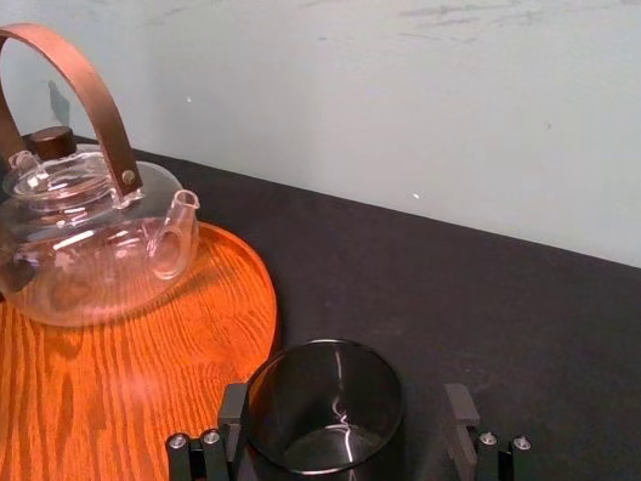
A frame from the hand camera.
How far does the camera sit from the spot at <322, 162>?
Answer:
Around 48.2 centimeters
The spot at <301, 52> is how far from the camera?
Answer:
Around 43.6 centimeters
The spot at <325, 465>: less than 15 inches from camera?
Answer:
Yes
